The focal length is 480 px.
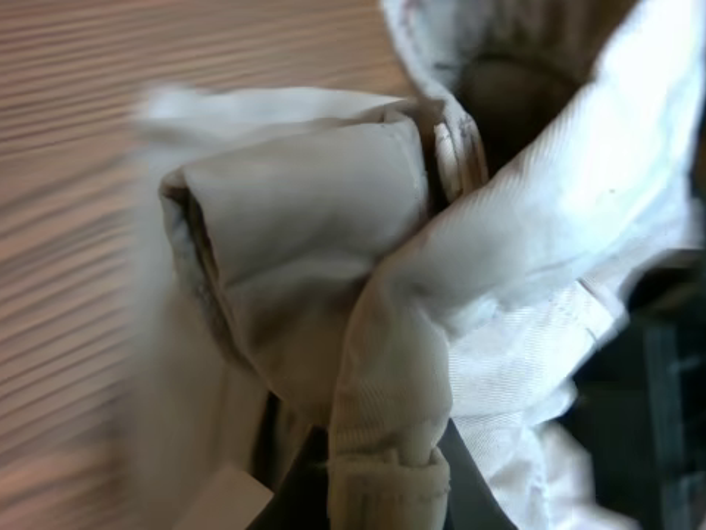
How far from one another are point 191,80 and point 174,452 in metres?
0.169

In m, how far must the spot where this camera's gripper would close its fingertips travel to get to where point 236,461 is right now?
0.143

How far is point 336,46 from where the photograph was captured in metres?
0.242

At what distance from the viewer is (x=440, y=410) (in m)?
0.078

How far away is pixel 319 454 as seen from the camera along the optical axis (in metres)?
0.073

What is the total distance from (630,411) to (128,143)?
8.63 inches

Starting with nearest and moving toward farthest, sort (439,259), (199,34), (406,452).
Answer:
1. (406,452)
2. (439,259)
3. (199,34)

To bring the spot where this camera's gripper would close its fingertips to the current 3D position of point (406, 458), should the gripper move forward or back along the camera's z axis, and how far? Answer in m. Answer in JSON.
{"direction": "back", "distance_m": 0.024}

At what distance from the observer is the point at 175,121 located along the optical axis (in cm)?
22.3

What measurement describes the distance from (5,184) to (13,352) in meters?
0.070

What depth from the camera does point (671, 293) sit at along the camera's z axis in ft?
0.373

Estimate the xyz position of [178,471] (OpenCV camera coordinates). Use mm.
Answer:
(-77, 92, 217)

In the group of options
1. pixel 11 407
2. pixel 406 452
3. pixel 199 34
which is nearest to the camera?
pixel 406 452

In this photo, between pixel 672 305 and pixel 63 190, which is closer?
pixel 672 305

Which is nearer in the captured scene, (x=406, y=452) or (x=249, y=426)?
(x=406, y=452)

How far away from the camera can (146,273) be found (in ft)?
0.719

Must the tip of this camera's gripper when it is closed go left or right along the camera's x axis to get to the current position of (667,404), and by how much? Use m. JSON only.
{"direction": "right", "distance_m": 0.072}

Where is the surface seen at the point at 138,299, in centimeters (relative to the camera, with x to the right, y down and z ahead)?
(-9.4, 1.5, 21.8)

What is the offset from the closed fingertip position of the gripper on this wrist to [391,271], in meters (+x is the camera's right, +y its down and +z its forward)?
(0.002, -0.033, 0.000)

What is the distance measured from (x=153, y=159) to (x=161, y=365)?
0.092 meters

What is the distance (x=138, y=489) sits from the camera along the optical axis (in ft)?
0.706

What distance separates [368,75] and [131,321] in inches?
6.44

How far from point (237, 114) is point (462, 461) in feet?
0.646

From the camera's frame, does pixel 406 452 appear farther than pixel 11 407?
No

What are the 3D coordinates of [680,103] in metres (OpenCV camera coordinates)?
(0.081, -0.040, 0.112)

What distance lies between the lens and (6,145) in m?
0.209

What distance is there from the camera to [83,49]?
0.711ft
